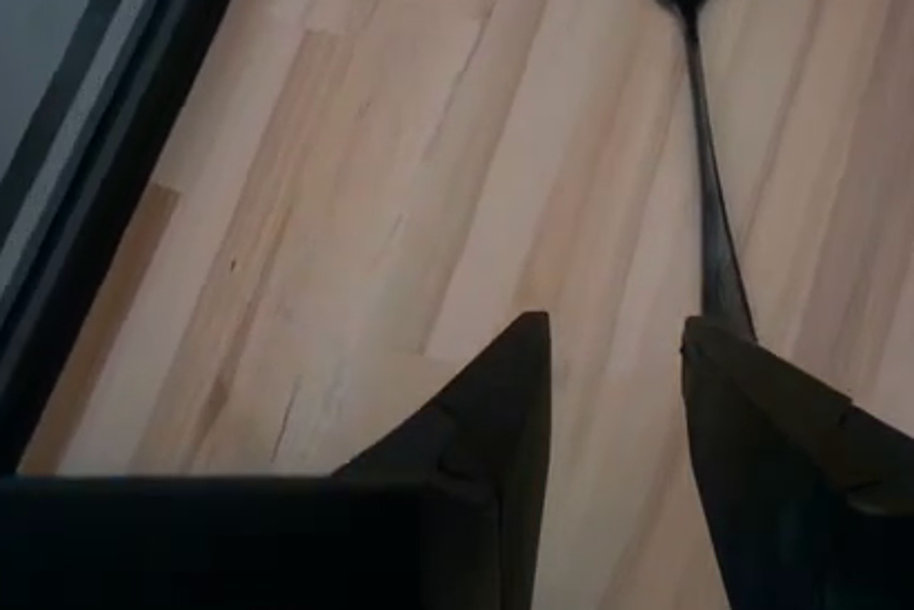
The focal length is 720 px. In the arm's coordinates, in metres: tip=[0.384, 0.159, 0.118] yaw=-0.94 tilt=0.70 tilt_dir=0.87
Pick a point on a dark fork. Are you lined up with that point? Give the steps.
Dark fork: pixel (692, 87)
Where the gripper would land if it went straight down: (679, 417)
Offset right in the picture ≈ 0.011 m
Offset up in the picture ≈ 0.110 m
Picture right, in the arm's axes = (cos(yaw), sin(yaw)) = (cos(-0.94), sin(-0.94)) = (0.590, -0.808)
Picture up, in the arm's axes = (-sin(yaw), cos(yaw)) = (0.808, 0.590)
Move = offset right · picture right + offset up · picture up = 0.011 · (0.590, -0.808) + 0.110 · (0.808, 0.590) = (0.095, 0.056) m
Target = tip + move = (0.384, 0.159) + (0.095, 0.056) = (0.479, 0.215) m
Length of the move = √(0.095² + 0.056²) = 0.110 m
Lined up (within 0.02 m)? 0.110 ≥ 0.02, so no
